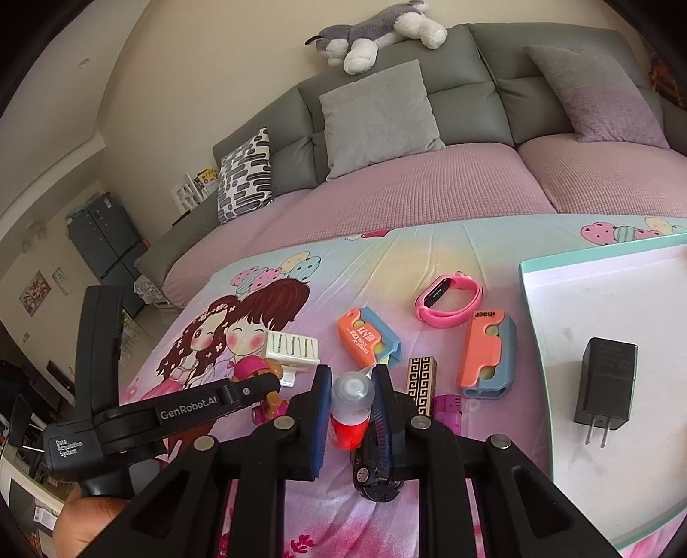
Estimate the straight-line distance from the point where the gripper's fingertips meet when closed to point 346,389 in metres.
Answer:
0.021

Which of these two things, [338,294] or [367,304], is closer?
[367,304]

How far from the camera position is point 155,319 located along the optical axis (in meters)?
2.496

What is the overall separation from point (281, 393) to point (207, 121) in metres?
1.917

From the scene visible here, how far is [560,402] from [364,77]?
107.4 centimetres

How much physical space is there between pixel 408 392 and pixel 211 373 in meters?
0.279

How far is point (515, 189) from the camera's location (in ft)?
1.195

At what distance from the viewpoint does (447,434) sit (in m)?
0.070

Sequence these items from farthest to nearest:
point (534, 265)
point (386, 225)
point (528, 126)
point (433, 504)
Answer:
point (528, 126) > point (386, 225) > point (534, 265) > point (433, 504)

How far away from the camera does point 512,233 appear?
0.884 ft

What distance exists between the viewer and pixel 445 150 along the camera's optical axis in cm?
63.9

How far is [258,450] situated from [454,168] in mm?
607

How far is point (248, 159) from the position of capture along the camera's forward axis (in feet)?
3.234

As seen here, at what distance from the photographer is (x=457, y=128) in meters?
0.657

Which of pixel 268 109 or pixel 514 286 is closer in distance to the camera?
pixel 514 286

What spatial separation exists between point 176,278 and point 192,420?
118.7 centimetres

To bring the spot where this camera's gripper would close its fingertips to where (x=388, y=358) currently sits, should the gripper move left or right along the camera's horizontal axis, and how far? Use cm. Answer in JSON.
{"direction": "right", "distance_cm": 3.3}

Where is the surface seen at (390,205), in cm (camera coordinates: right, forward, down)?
(8.1, 48.0, -18.8)

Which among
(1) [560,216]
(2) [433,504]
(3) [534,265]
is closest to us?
(2) [433,504]

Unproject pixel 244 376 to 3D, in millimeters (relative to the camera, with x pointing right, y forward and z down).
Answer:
(-82, 193, 58)

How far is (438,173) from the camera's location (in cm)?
50.6

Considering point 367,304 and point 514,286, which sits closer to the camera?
point 514,286

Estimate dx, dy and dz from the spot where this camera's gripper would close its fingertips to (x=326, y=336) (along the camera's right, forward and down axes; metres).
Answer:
(-0.024, 0.151, -0.001)

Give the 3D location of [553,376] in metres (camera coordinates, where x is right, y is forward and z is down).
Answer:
(0.147, 0.142, 0.052)

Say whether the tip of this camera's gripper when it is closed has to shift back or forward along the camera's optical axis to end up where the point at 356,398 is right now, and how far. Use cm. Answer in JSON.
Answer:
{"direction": "back", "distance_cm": 2.3}

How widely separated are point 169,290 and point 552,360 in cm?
141.1

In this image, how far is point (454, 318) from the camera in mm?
216
